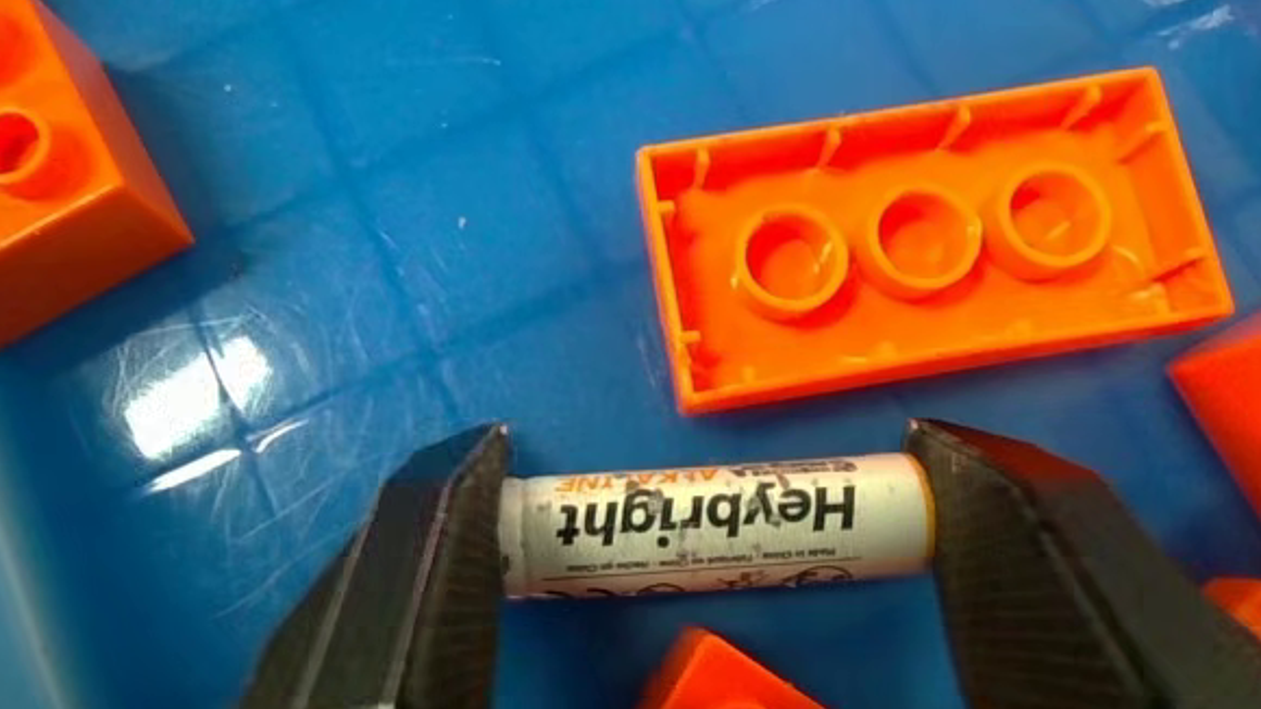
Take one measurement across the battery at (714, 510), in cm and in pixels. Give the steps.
Physical size ≈ 1.4 cm
Opposite edges: (712, 467), (720, 588)
Size in the image = √((720 − 712)² + (588 − 467)²) = 121 px
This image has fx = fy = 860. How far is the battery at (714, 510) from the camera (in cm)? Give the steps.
Depth = focal length × physical size / size in the image = 860 × 1.4 / 121 = 10.0 cm
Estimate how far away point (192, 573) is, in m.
0.11
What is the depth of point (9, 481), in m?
0.11
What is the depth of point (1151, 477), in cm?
10.8
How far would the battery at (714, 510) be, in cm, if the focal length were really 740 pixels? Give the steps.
Depth = focal length × physical size / size in the image = 740 × 1.4 / 121 = 8.6 cm
